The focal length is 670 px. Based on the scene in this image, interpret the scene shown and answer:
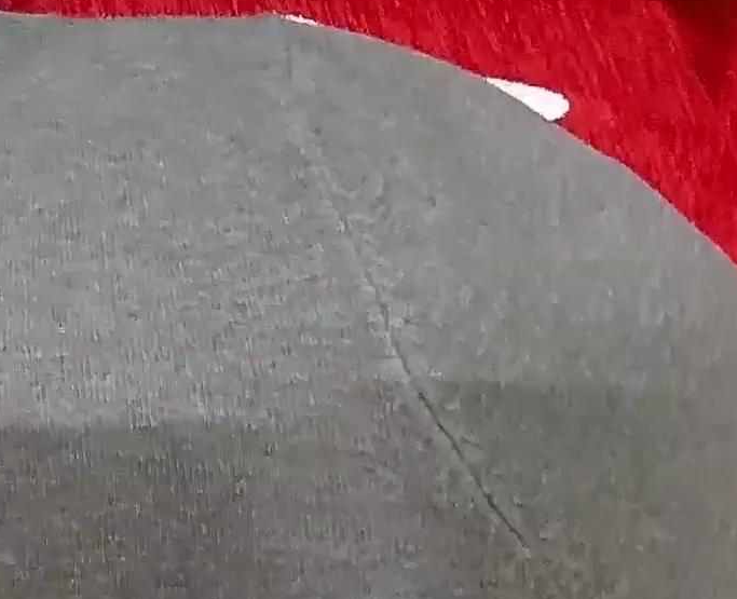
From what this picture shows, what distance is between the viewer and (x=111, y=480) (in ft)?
0.458

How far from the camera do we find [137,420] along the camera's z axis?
0.146m

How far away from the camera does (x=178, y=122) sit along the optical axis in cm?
18.1

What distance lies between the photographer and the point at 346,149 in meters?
0.182

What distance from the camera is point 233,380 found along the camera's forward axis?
15.4 cm

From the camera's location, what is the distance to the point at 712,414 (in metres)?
0.170

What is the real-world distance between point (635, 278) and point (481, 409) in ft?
0.207

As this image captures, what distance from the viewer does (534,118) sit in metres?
0.195

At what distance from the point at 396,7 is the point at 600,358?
12.8cm

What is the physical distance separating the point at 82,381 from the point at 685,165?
0.663 feet

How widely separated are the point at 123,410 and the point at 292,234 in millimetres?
62

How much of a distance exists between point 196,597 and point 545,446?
90 millimetres

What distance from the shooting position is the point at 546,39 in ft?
0.713

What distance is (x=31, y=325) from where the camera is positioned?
152 mm

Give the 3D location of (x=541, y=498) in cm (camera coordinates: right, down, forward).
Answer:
(4.3, 4.4, 15.3)

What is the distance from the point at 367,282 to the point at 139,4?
125 mm

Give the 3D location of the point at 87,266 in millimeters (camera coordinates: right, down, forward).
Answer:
(-70, -10, 161)

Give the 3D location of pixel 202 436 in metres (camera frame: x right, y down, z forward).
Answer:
(-0.038, 0.031, 0.148)
